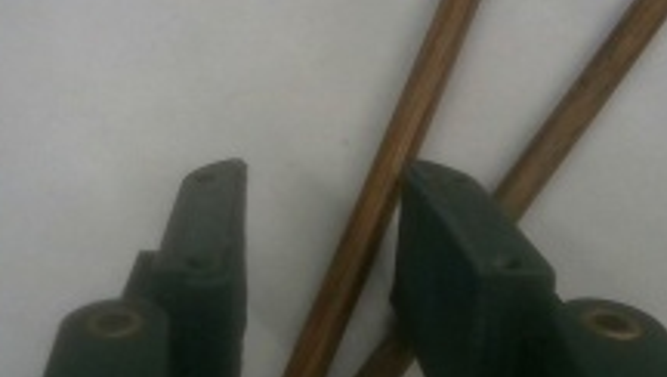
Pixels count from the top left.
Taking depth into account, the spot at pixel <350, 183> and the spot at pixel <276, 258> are 1.9 centimeters apart.
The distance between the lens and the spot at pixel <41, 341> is 11.1 centimeters.
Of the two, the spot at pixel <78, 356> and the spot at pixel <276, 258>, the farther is the spot at pixel <276, 258>.
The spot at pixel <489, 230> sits 8.1 centimeters from the camera.
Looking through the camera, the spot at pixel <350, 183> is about 12.1 centimeters away.
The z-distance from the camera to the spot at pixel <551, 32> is 13.0 centimeters.
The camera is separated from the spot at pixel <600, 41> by 13.1 centimeters.
